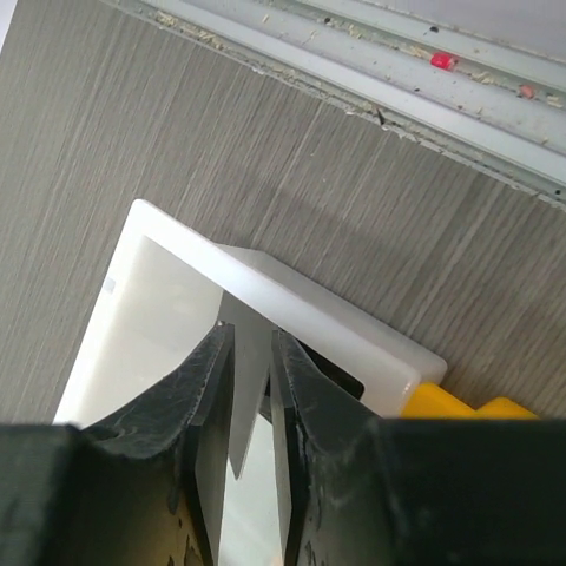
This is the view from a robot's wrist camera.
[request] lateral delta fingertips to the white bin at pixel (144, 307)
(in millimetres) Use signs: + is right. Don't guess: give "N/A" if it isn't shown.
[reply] -42
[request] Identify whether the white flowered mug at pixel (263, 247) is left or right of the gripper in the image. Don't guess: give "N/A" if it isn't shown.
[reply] N/A
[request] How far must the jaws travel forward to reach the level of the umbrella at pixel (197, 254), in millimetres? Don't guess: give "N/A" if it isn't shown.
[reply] N/A
